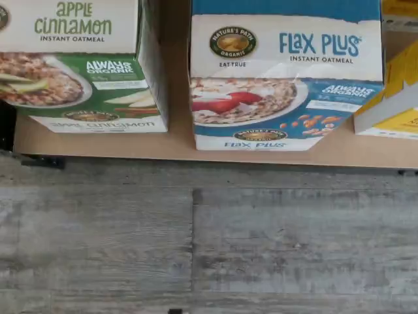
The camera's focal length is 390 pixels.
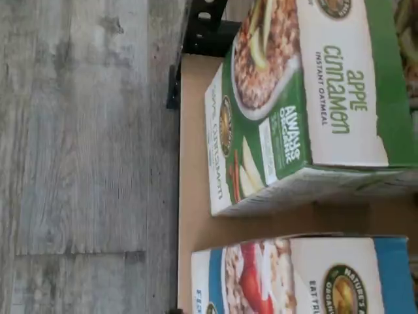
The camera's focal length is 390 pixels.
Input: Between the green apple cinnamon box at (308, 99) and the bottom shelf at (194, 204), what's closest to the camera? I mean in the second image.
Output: Comparing the green apple cinnamon box at (308, 99) and the bottom shelf at (194, 204), the smaller distance from the camera belongs to the green apple cinnamon box.
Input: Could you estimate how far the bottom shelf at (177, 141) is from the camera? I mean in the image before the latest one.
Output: Measured from the camera, the bottom shelf at (177, 141) is 17.6 in away.
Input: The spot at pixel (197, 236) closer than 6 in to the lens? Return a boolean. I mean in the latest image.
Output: false
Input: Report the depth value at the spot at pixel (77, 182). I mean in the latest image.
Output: The photo places the spot at pixel (77, 182) at a depth of 17.3 in.
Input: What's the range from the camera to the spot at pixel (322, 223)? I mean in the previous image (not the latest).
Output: Seen from the camera, the spot at pixel (322, 223) lies at a depth of 20.3 in.
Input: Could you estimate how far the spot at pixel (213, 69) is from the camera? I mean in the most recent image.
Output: Relative to the camera, the spot at pixel (213, 69) sits at a depth of 16.5 in.
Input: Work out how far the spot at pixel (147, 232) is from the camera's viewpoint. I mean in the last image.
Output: The spot at pixel (147, 232) has a depth from the camera of 17.3 in.
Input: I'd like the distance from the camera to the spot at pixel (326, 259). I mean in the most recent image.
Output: The camera depth at the spot at pixel (326, 259) is 6.9 in.
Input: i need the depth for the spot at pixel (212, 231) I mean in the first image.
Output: The distance from the camera to the spot at pixel (212, 231) is 20.2 in.
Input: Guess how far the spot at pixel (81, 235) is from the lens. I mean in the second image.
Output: From where the picture was taken, the spot at pixel (81, 235) is about 16.7 in away.
